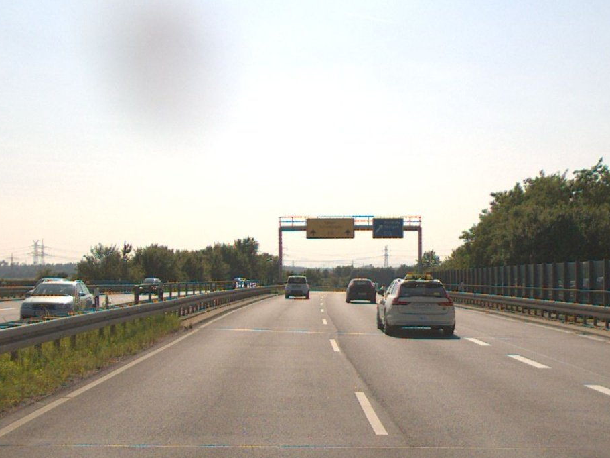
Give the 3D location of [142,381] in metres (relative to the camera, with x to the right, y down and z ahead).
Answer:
(-2.33, 2.09, 15.64)

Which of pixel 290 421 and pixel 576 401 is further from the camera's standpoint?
pixel 576 401

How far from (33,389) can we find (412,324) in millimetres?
14819

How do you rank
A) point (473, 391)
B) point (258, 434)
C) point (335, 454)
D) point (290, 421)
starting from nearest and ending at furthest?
point (335, 454), point (258, 434), point (290, 421), point (473, 391)

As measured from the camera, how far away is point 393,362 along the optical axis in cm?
1959

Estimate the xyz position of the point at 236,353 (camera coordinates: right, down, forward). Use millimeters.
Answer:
(-1343, 2345, 21424)

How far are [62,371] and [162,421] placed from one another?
15.8 feet

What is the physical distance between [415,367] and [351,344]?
607cm

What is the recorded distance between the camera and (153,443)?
9.78 meters

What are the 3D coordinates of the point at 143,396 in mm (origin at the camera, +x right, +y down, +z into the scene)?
(-2004, 1992, 13514)

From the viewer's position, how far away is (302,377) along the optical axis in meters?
16.6

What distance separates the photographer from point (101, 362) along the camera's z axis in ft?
58.8

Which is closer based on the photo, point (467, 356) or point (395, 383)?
point (395, 383)

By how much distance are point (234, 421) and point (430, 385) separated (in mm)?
4731

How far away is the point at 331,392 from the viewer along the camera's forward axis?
14.3 m

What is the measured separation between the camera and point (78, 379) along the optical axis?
1589cm

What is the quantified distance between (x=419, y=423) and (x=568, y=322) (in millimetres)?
25502

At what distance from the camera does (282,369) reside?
1792 cm

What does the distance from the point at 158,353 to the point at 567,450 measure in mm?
12667

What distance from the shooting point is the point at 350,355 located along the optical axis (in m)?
21.4

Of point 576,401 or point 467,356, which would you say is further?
point 467,356

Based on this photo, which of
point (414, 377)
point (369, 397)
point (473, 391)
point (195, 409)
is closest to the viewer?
point (195, 409)

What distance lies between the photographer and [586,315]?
39.2 m
